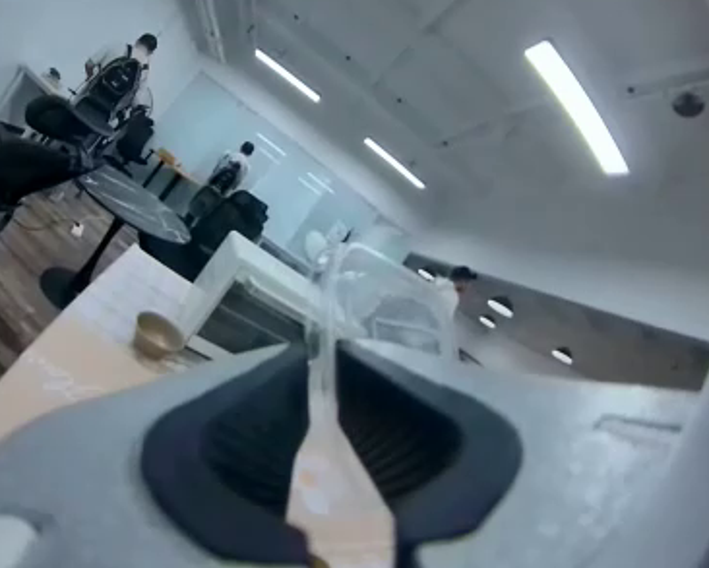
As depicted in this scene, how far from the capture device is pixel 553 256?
3.619 metres

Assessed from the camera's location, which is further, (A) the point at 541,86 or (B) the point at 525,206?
(B) the point at 525,206

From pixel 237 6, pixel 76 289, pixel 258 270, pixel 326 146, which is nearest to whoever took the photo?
pixel 258 270

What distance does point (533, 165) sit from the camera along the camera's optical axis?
385.2 cm

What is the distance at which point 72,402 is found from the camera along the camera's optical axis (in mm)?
313

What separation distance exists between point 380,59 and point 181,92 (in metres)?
3.620

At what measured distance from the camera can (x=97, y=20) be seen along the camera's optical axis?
149.7 cm

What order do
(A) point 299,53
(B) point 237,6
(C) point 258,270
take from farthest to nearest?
(A) point 299,53, (B) point 237,6, (C) point 258,270

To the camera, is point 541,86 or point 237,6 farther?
point 237,6

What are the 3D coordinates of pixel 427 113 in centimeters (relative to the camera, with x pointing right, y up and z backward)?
(125.6, 265.7, -414.2)

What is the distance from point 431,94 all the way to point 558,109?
5.910 feet

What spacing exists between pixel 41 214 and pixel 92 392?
7.727 feet

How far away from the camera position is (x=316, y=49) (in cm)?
372.4

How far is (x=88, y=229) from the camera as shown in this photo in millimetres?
1921

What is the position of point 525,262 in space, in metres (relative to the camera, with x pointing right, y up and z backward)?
(2.409, 0.199, -3.956)

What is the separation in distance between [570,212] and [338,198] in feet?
12.573

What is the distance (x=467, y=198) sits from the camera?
5.791 meters

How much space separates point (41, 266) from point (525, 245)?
17.164 feet

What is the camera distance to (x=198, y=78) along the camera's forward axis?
391.2 centimetres

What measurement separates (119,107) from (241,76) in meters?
3.517

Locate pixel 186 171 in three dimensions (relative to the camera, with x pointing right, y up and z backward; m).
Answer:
(-2.899, 1.836, -4.260)

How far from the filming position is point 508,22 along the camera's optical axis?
191.8 centimetres

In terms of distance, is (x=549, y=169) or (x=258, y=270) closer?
(x=258, y=270)
